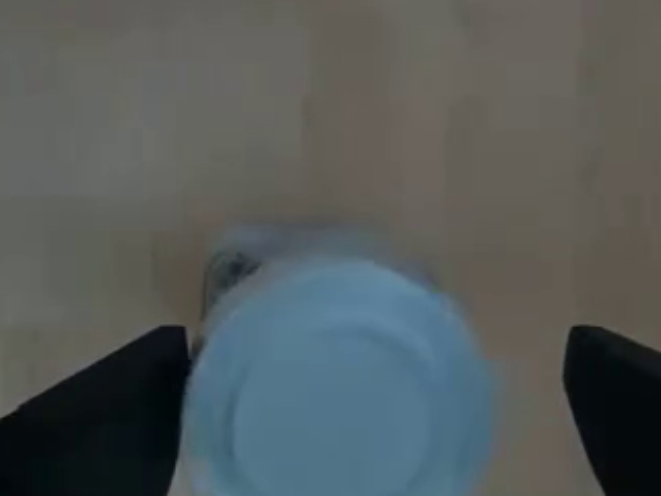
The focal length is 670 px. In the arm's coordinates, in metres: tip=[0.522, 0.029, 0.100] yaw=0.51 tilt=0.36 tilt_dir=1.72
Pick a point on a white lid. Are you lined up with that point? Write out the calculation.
White lid: pixel (339, 406)
Where the gripper would land: (376, 352)
Gap right in the picture ≈ -0.008 m
Gap up in the picture ≈ -0.005 m
Picture right, in the arm's axes = (cos(yaw), sin(yaw)) = (cos(0.51), sin(0.51)) = (0.873, 0.488)
Picture up, in the arm's axes = (-sin(yaw), cos(yaw)) = (-0.488, 0.873)
Move = gap right · picture right + gap up · picture up = -0.008 · (0.873, 0.488) + (-0.005) · (-0.488, 0.873) = (-0.005, -0.008) m
Target = tip + move = (0.522, 0.029) + (-0.005, -0.008) = (0.517, 0.021) m
Distance to move = √((-0.005)² + (-0.008)²) = 0.009 m
Lined up (within 0.02 m)? 0.009 < 0.02, so yes
